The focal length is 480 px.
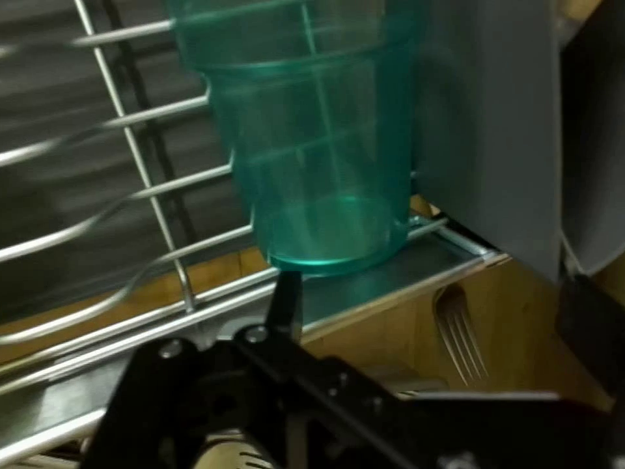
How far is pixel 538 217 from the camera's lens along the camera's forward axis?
0.160 m

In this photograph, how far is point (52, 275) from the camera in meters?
0.222

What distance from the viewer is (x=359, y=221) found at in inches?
6.91

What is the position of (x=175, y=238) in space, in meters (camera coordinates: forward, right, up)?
(0.227, -0.064, -0.002)

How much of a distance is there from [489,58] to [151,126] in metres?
0.142

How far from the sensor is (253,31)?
0.151m

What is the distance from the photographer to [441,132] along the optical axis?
198mm

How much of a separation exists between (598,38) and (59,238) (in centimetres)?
19.9

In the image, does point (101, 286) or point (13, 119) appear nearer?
point (13, 119)

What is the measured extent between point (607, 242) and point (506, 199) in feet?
0.126

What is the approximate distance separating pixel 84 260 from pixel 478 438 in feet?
0.640

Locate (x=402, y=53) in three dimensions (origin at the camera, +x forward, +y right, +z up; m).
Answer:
(0.151, 0.029, 0.058)

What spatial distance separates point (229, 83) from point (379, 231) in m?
0.075

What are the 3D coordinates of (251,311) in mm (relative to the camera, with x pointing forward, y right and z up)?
(193, -24, -31)

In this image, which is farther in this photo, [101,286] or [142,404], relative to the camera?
[101,286]

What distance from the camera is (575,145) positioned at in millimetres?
178

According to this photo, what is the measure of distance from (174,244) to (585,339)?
16.9 cm

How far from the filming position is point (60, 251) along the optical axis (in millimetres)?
220

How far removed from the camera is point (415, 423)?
0.076m

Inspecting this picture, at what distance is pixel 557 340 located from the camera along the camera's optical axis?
403 millimetres

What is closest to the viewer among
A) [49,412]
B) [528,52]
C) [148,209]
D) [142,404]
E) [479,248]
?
[142,404]

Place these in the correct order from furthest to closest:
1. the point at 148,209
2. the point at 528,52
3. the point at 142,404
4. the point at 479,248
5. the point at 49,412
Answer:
1. the point at 148,209
2. the point at 479,248
3. the point at 49,412
4. the point at 528,52
5. the point at 142,404
